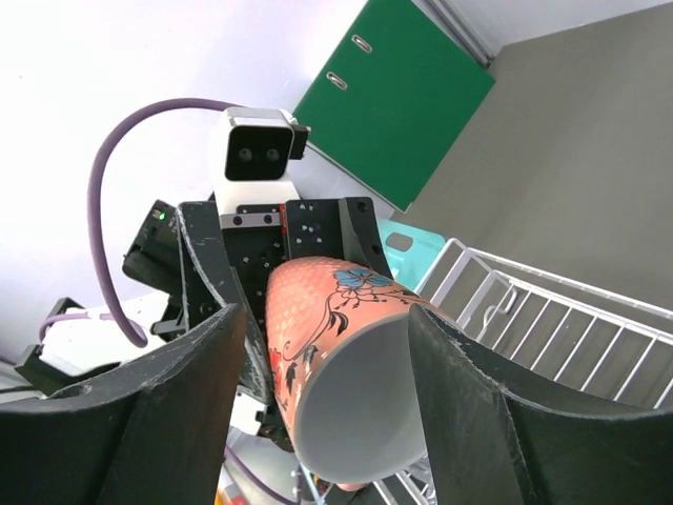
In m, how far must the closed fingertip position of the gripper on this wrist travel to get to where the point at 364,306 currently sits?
0.016

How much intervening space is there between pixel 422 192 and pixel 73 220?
2.111 ft

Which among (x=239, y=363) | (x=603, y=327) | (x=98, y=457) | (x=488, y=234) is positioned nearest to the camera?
(x=98, y=457)

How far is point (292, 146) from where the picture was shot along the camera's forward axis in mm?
276

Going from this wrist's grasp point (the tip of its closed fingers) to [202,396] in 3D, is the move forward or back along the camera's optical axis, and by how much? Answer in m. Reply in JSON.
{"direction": "back", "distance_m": 0.050}

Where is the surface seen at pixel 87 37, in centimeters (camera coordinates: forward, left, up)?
(65.5, 40.0, 35.2)

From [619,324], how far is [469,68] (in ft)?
1.874

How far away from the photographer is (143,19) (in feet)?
2.210

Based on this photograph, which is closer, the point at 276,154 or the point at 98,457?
the point at 98,457

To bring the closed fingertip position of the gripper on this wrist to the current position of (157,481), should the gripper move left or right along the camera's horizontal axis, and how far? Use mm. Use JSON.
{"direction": "left", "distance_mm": 29}

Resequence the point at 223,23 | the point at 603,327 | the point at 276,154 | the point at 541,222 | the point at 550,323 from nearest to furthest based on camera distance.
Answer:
the point at 276,154 → the point at 603,327 → the point at 550,323 → the point at 541,222 → the point at 223,23

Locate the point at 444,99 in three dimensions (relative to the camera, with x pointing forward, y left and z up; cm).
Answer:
(78.7, -20.7, 30.0)

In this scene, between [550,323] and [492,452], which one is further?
[550,323]

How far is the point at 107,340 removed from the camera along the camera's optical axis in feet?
1.361

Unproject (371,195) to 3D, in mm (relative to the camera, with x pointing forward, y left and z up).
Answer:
(898, -77, 132)

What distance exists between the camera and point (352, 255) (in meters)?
0.273

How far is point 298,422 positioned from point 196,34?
0.748 m

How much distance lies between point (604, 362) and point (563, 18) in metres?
0.612

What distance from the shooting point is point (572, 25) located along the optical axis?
70.6cm

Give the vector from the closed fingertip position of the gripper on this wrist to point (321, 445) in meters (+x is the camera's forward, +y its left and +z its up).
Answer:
(0.006, 0.002, -0.051)

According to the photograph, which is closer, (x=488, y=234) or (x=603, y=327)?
(x=603, y=327)

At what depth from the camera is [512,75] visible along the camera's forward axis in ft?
2.541

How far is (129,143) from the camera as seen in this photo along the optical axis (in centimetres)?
71.9

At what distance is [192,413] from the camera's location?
0.092m

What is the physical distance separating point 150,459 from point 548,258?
21.09 inches

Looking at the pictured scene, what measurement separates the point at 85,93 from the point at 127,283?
0.338m

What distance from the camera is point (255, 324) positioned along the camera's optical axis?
0.643 ft
